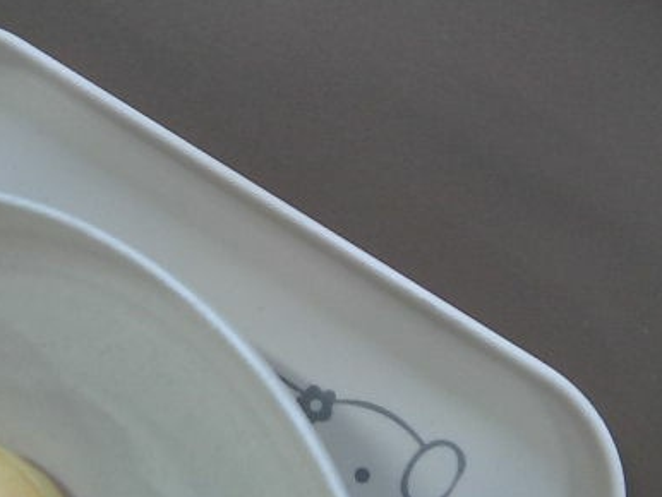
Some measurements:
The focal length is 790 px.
distance from camera to point (589, 434) (millimetres): 185
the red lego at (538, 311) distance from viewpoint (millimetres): can't see any red lego
cream rabbit tray pixel: (527, 436)
